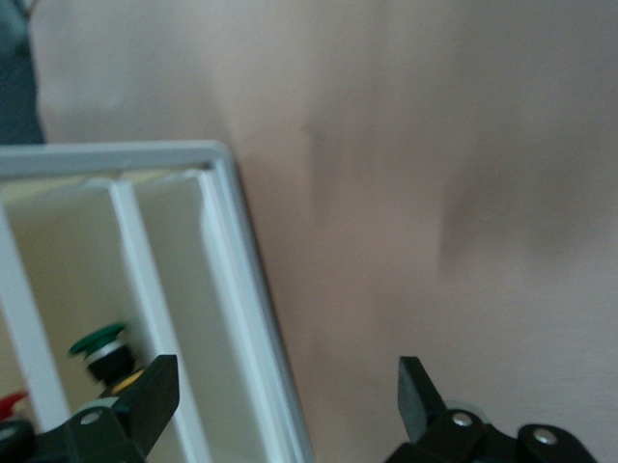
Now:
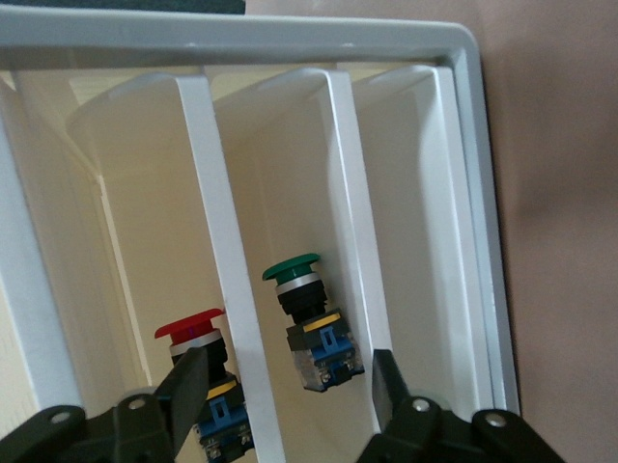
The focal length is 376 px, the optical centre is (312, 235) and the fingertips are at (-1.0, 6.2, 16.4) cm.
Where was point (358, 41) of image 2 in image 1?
[134, 159]
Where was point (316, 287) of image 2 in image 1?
[122, 353]
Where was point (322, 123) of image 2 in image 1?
[112, 219]
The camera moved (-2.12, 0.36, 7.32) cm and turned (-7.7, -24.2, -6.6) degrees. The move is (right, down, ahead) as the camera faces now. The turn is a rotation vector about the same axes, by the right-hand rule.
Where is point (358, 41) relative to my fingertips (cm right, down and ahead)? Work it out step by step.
Same point in image 1: (134, 159)
Lens distortion: small
Without the rotation = (134, 159) rotated by (7.7, 24.2, 6.6) degrees = (313, 104)
Disparity in y = 104 − 41 = 63 px
Pixels from centre = 104 − 235 = -131 px
Depth = (focal length × move down − pixels from centre × move ahead) / disparity = (376 × 0.36 − (-131) × 7.32) / 63 = (135.36 − (-958.92)) / 63 = 1094.28 / 63 = 17.4 cm
Right of the camera = (x − centre x) × depth / focal length = (358 − 312) × 17.4 / 376 = 2.1 cm
Down from the camera = (y − centre y) × depth / focal length = (41 − 235) × 17.4 / 376 = -9.0 cm
Offset = (right, down, depth) − fingertips = (2.1, -9.0, 17.4) − (-1.0, 6.2, 16.4) = (3.1, -15.2, 1.0) cm
Between the fingers? no
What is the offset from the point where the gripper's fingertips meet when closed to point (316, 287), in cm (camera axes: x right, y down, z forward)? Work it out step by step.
Same point in image 1: (122, 353)
Lens distortion: small, but the shift is too small to rely on once the turn is undone
Depth ≈ 22.5 cm
Right of the camera = (x − centre x) × depth / focal length = (316 − 312) × 22.5 / 376 = 0.2 cm
Down from the camera = (y − centre y) × depth / focal length = (287 − 235) × 22.5 / 376 = 3.1 cm
Offset = (right, down, depth) − fingertips = (0.2, 3.1, 22.5) − (-1.0, 6.2, 16.4) = (1.2, -3.1, 6.1) cm
Between the fingers? no
